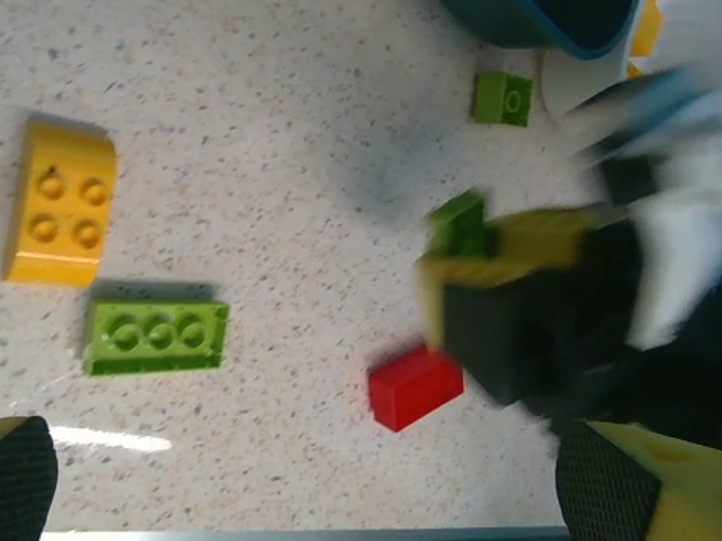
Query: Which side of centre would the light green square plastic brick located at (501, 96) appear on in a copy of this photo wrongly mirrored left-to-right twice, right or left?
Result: Right.
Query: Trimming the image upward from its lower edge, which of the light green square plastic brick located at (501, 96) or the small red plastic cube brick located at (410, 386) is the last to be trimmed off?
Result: The light green square plastic brick.
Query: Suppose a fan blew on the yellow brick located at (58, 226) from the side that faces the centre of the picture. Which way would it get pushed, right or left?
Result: Left.
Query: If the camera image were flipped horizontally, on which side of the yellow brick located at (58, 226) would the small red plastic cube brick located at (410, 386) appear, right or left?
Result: Left.
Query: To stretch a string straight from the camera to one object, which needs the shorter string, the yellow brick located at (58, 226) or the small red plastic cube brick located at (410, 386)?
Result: The yellow brick.
